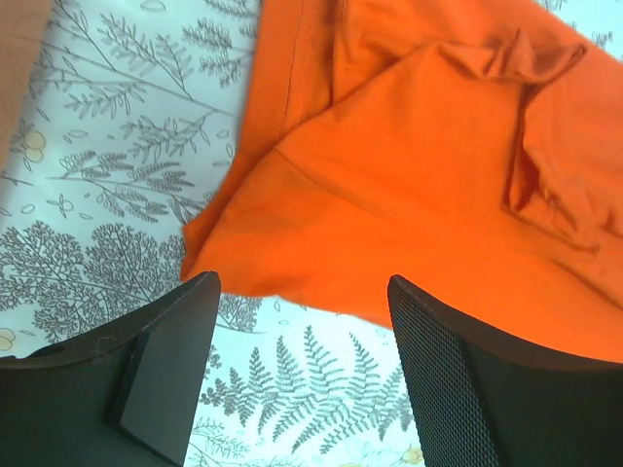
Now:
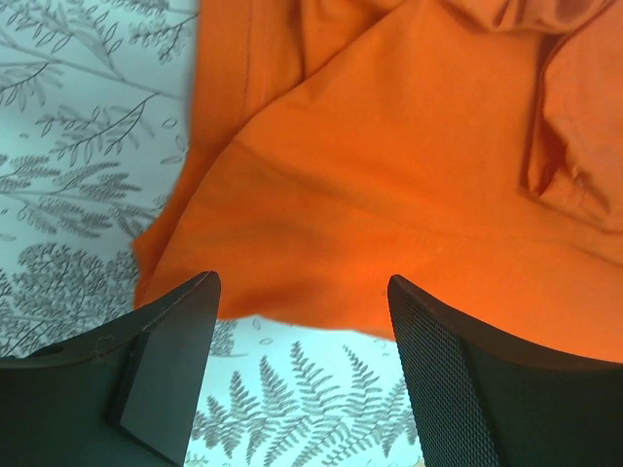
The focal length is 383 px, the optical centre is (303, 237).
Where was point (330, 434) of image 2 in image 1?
[332, 413]
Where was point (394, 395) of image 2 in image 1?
[391, 382]
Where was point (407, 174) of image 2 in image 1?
[410, 187]
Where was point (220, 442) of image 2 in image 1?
[237, 410]
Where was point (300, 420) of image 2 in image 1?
[307, 398]
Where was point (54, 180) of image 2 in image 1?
[129, 173]
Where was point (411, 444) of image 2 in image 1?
[404, 430]
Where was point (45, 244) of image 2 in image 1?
[114, 224]
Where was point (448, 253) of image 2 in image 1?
[442, 256]
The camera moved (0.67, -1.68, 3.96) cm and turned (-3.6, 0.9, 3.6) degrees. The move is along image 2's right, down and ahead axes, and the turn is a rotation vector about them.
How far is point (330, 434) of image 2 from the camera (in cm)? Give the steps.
Match in image 1: (332, 413)
Lens distortion: small
With the camera's turn undone = (332, 413) rotated by (3.6, -0.9, -3.6) degrees = (335, 383)
Disparity in y = 383 - 434 = -51 px
Pixels from centre = 383 - 237 = 146 px
Depth = (focal length · move down - pixels from centre · move ahead) / disparity = (383 · (-1.68) - 146 · 3.96) / (-51) = (-643.44 - 578.16) / (-51) = -1221.6 / (-51) = 24.0 cm
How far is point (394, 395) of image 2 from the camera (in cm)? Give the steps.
Match in image 1: (391, 382)
Lens distortion: small
With the camera's turn undone = (391, 382) rotated by (3.6, -0.9, -3.6) degrees = (391, 349)
Disparity in y = 349 - 395 = -46 px
Pixels from centre = 349 - 237 = 112 px
Depth = (focal length · move down - pixels from centre · move ahead) / disparity = (383 · (-1.68) - 112 · 3.96) / (-46) = (-643.44 - 443.52) / (-46) = -1086.96 / (-46) = 23.6 cm
